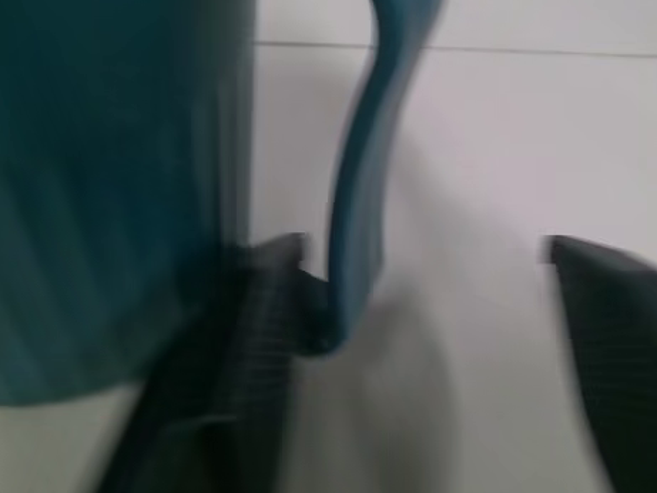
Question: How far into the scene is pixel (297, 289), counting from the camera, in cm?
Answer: 8.5

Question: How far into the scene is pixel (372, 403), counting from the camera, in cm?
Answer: 11.2

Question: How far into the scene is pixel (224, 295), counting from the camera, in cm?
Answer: 7.3

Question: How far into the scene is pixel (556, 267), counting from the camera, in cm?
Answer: 9.5

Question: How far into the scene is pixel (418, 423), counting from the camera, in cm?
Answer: 11.0

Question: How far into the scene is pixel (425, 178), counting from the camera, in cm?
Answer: 15.9

